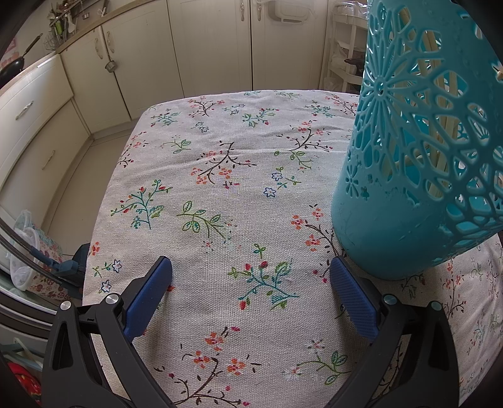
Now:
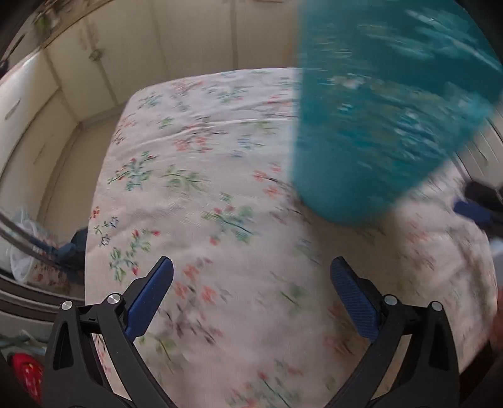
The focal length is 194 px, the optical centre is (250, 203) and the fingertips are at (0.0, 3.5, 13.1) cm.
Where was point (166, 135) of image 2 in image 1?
[182, 161]
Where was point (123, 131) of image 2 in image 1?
[132, 152]
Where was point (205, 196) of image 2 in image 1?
[232, 246]
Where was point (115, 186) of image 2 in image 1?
[119, 220]
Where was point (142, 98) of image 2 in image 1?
[155, 114]
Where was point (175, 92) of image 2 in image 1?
[193, 111]
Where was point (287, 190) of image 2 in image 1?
[327, 240]
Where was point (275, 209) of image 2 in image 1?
[314, 264]
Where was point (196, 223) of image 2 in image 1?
[219, 281]
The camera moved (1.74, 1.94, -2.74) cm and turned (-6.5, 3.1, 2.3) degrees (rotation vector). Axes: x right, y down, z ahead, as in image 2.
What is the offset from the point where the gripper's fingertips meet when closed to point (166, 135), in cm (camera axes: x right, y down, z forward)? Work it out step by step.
Match in image 1: (182, 161)
Lens distortion: too large to triangulate
Depth ≈ 18.0 cm
Right of the camera ≈ -8.7 cm
Down from the camera ≈ -7.2 cm
From the fingertips = (right, down, depth) − fingertips = (-8.7, -7.2, 18.0) − (0.0, 3.5, 13.1) = (-8.7, -10.7, 4.9) cm
Between the fingers? no
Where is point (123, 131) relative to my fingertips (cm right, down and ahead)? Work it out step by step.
Match in image 1: (132, 152)
Lens distortion: too large to triangulate
Depth ≈ 18.6 cm
Right of the camera ≈ -15.3 cm
Down from the camera ≈ -8.7 cm
From the fingertips = (right, down, depth) − fingertips = (-15.3, -8.7, 18.6) − (0.0, 3.5, 13.1) = (-15.3, -12.2, 5.5) cm
Between the fingers? no
